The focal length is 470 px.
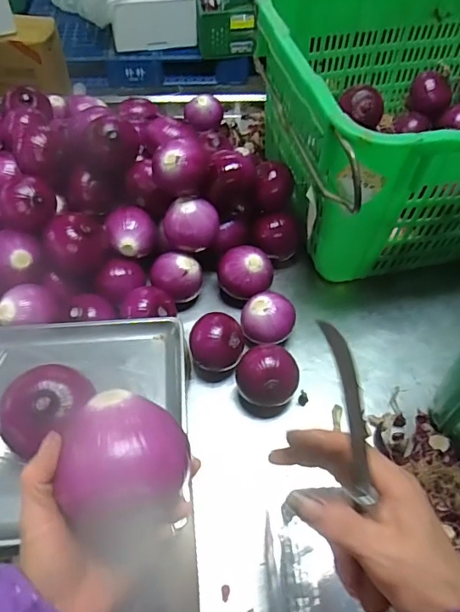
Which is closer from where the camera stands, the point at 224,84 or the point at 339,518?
the point at 339,518

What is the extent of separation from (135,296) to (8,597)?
422 mm

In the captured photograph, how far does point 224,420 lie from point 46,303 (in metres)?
0.285

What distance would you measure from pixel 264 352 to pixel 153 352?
0.141m

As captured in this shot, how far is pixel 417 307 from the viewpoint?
0.735m

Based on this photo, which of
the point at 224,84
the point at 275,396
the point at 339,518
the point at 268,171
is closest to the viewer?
the point at 339,518

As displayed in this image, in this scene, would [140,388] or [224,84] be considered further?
[224,84]

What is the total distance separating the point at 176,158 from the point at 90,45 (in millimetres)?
1899

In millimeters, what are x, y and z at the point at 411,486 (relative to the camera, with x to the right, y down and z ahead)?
(110, 109, 288)

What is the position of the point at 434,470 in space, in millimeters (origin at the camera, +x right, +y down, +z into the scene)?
(245, 196, 567)

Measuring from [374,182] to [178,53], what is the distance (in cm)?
191.7

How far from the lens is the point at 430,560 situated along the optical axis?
0.269 meters

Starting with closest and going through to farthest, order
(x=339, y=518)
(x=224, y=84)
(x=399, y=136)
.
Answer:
(x=339, y=518), (x=399, y=136), (x=224, y=84)

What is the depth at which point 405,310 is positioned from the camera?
2.406ft

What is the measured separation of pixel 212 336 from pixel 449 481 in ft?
1.080

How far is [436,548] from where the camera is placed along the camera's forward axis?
273mm

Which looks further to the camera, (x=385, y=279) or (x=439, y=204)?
(x=385, y=279)

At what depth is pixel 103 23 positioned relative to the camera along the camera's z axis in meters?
2.056

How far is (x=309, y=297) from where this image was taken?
2.453ft

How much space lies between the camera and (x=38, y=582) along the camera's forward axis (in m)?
0.283

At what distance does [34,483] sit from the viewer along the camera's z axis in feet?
0.970

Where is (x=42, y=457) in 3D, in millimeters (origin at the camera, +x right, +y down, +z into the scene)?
(-118, 95, 297)

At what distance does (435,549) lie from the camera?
0.272m
